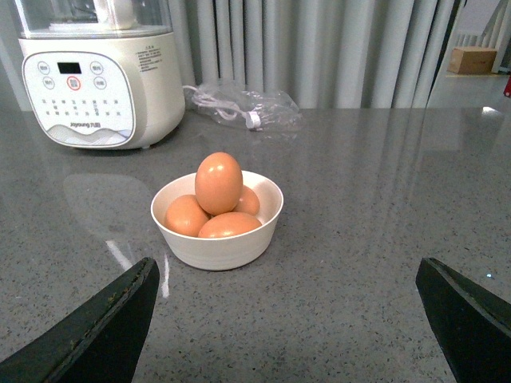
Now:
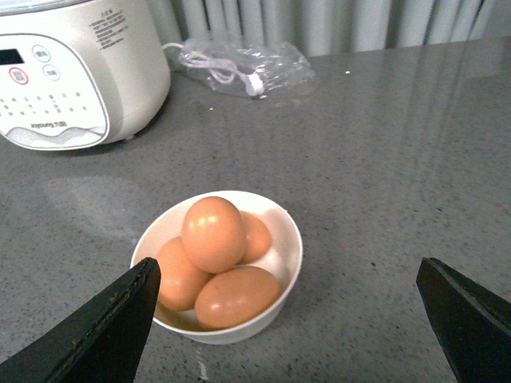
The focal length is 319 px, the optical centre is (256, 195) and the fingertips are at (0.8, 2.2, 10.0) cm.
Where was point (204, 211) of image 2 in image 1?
[214, 162]
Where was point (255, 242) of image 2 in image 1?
[246, 205]
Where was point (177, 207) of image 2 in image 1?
[188, 176]
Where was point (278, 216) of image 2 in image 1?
[266, 187]
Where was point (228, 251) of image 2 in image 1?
[228, 193]
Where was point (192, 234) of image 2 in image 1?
[203, 179]
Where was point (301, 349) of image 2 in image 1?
[278, 278]
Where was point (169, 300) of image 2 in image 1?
[177, 231]
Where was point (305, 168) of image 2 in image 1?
[290, 174]
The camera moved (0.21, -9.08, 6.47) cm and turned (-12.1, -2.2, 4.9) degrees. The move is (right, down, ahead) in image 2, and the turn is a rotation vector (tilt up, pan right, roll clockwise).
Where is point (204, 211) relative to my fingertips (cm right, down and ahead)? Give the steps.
In image 1: (214, 162)
Lens distortion: small
With the camera's turn undone = (214, 162) rotated by (12.1, 2.2, -4.9) degrees = (219, 95)
Shift in y = 95 - 211 = -116 px
Pixels from centre = 95 - 195 = -100 px
Depth = (focal length × move down - pixels from centre × move ahead) / shift = (319 × (-9.08) - (-100) × 6.47) / (-116) = (-2896.52 - (-647)) / (-116) = -2249.52 / (-116) = 19.4 cm
Right of the camera = (x - centre x) × depth / focal length = (204 - 256) × 19.4 / 319 = -3.2 cm
Down from the camera = (y - centre y) × depth / focal length = (211 - 195) × 19.4 / 319 = 1.0 cm
From the fingertips = (right, down, depth) - fingertips = (-3.2, 1.0, 19.4) - (0.8, 2.2, 10.0) = (-4.0, -1.2, 9.4) cm
If I closed now, would that point be between the fingertips? no
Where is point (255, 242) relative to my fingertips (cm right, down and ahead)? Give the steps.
In image 1: (246, 205)
Lens distortion: small
With the camera's turn undone = (246, 205) rotated by (12.1, 2.2, -4.9) degrees = (256, 137)
Shift in y = 137 - 242 = -105 px
Pixels from centre = 137 - 195 = -58 px
Depth = (focal length × move down - pixels from centre × move ahead) / shift = (319 × (-9.08) - (-58) × 6.47) / (-105) = (-2896.52 - (-375.26)) / (-105) = -2521.26 / (-105) = 24.0 cm
Right of the camera = (x - centre x) × depth / focal length = (255 - 256) × 24.0 / 319 = -0.1 cm
Down from the camera = (y - centre y) × depth / focal length = (242 - 195) × 24.0 / 319 = 3.5 cm
From the fingertips = (right, down, depth) - fingertips = (-0.1, 3.5, 24.0) - (0.8, 2.2, 10.0) = (-0.9, 1.3, 14.0) cm
If I closed now, would that point be between the fingertips? no
